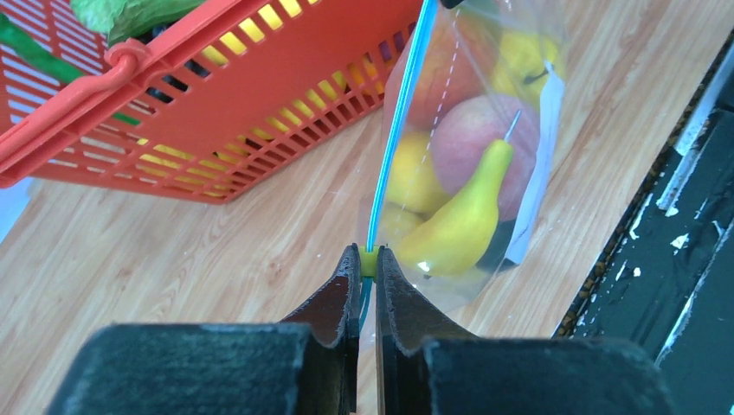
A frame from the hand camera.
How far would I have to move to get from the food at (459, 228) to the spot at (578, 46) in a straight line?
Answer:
approx. 30.8 cm
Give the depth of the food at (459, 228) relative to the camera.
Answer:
approx. 19.8 cm
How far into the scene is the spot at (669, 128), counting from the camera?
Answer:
approx. 34.3 cm
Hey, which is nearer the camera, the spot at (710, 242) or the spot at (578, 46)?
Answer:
the spot at (710, 242)
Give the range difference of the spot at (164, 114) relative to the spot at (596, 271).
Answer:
approx. -6.0 cm
